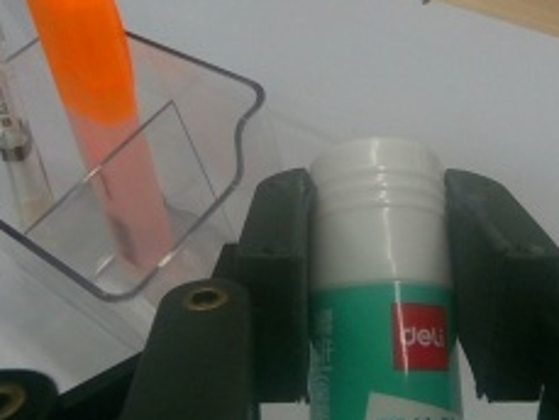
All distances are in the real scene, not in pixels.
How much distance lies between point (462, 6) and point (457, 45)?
0.236 feet

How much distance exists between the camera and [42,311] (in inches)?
8.95

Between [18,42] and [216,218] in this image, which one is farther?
[18,42]

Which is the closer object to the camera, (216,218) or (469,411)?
(216,218)

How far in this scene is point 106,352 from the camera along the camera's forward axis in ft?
0.69

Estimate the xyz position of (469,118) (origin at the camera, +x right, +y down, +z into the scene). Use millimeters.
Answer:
(93, -45, 251)

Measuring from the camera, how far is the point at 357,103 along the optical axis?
0.886 ft

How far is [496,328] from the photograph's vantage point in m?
0.07

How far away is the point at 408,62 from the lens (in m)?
0.28

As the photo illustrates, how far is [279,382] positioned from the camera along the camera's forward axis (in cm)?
8.0

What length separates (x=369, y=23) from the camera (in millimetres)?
307

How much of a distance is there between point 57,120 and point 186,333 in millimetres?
156

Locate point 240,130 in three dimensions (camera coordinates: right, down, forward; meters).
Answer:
(-0.009, -0.019, 0.129)

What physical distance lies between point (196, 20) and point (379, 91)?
13.2 cm

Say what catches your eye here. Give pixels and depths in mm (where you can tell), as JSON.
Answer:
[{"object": "glue stick", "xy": [384, 330]}, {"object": "orange highlighter", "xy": [98, 98], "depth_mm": 157}]

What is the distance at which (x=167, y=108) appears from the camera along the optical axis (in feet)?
0.54

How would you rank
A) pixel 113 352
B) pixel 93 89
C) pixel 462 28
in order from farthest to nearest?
pixel 462 28
pixel 113 352
pixel 93 89

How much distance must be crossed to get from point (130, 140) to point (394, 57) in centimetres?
17.5
